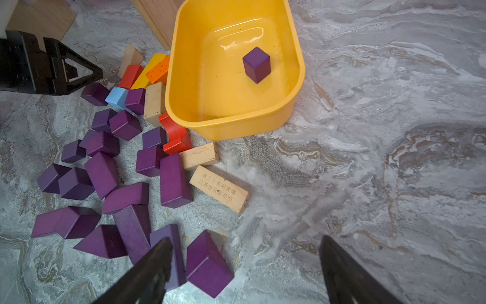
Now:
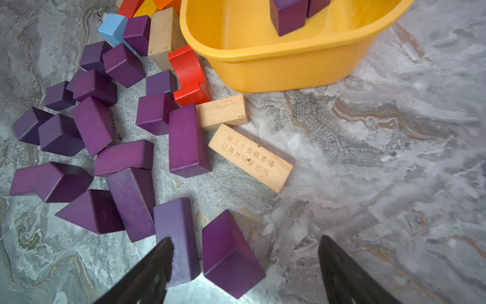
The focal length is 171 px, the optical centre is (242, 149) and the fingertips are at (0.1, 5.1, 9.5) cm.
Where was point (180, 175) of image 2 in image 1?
[170, 206]
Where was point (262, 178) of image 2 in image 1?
[227, 203]
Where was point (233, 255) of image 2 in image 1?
[208, 260]
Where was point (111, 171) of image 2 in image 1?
[116, 209]
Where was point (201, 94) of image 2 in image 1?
[183, 145]
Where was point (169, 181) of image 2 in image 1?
[162, 212]
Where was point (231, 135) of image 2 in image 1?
[205, 173]
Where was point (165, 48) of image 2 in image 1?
[156, 112]
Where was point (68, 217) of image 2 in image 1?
[84, 249]
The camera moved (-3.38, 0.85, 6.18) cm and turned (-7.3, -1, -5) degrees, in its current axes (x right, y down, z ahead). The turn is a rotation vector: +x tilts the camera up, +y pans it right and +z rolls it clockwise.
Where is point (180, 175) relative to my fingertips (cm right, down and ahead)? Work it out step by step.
In image 1: (170, 206)
Lens distortion: small
With the camera's turn undone = (170, 206) rotated by (7.3, 1, 5) degrees = (172, 176)
Parallax in x = 172 - 180 = -8 px, too small to triangulate
Depth ≈ 16.0 cm
Right of the camera = (x - centre x) * depth / focal length = (180 - 242) * 16.0 / 171 = -5.8 cm
Down from the camera = (y - centre y) * depth / focal length = (175 - 149) * 16.0 / 171 = 2.4 cm
Offset = (right, down, depth) - fingertips = (-5.8, 2.4, 16.0) - (0.1, 5.1, 9.5) = (-5.9, -2.7, 6.5) cm
Between the fingers? no
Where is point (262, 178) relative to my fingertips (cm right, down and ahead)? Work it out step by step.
In image 1: (227, 203)
Lens distortion: small
With the camera's turn undone = (227, 203) rotated by (7.3, 1, 5) degrees = (227, 178)
Parallax in x = 227 - 262 = -35 px
Pixels from centre = 227 - 242 = -15 px
Depth = (focal length * move right - pixels from centre * move ahead) / parallax = (171 * (-3.38) - (-15) * 6.18) / (-35) = (-577.98 - (-92.7)) / (-35) = -485.28 / (-35) = 13.9 cm
Right of the camera = (x - centre x) * depth / focal length = (262 - 242) * 13.9 / 171 = 1.6 cm
Down from the camera = (y - centre y) * depth / focal length = (178 - 149) * 13.9 / 171 = 2.4 cm
Offset = (right, down, depth) - fingertips = (1.6, 2.4, 13.9) - (0.1, 5.1, 9.5) = (1.5, -2.7, 4.4) cm
Between the fingers? no
